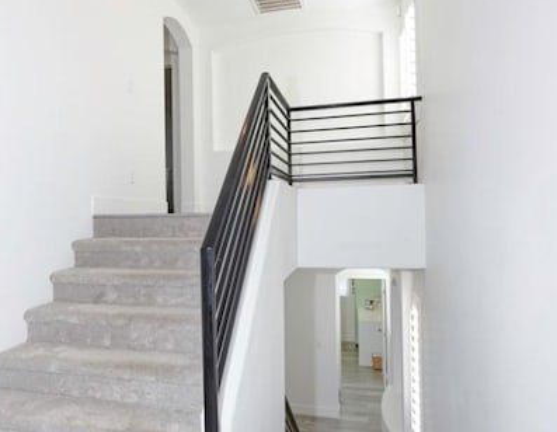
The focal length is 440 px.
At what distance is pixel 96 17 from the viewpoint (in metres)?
3.51

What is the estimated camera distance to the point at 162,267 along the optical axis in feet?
9.71

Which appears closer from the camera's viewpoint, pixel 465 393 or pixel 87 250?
pixel 465 393

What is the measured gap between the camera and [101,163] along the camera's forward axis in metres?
3.56

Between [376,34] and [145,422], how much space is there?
5088mm

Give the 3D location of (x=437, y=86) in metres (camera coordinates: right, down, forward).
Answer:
(1.04, -0.87, 3.05)

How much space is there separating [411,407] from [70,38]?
5204mm

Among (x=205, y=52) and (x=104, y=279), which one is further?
(x=205, y=52)

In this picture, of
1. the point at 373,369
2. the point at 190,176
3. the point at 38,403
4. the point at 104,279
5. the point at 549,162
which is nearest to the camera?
the point at 549,162

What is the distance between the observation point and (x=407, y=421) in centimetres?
561

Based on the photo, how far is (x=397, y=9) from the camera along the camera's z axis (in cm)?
538

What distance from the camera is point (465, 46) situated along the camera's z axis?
2.29m

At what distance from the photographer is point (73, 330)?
98.2 inches

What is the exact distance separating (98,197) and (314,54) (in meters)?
3.44

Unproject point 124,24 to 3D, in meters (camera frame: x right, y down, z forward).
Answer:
(-1.46, -1.80, 3.99)

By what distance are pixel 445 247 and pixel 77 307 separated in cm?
231

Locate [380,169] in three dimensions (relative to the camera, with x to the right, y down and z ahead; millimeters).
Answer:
(1188, -560, 5372)

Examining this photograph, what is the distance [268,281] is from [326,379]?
607 cm

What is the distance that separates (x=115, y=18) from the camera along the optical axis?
12.6 feet

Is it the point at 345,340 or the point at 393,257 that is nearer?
the point at 393,257

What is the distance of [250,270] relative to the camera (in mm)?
2376

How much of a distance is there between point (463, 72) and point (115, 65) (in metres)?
2.87

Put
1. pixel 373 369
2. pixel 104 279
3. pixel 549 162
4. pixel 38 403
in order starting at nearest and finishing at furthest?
pixel 549 162, pixel 38 403, pixel 104 279, pixel 373 369
